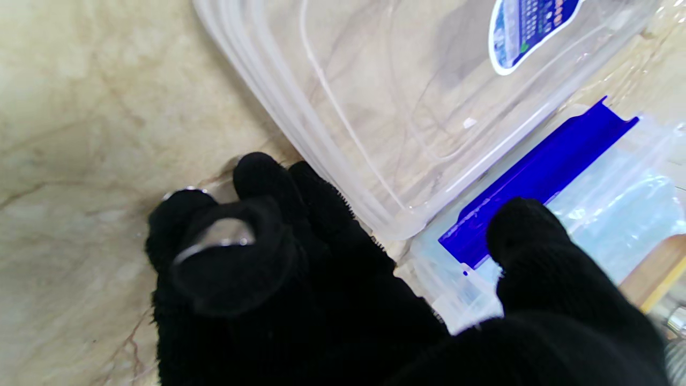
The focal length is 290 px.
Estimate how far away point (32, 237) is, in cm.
8.4
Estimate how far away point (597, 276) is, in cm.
7.0
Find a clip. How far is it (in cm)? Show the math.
Position in the image: (541, 177)
Edge pixels: (520, 160), (553, 196)
Apparent size = √((553 − 520)² + (196 − 160)²) = 49 px
Real size ≈ 3.2 cm
Distance from the camera = focal length × real size / apparent size = 290 × 3.2 / 49 = 18.9 cm
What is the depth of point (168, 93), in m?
0.083
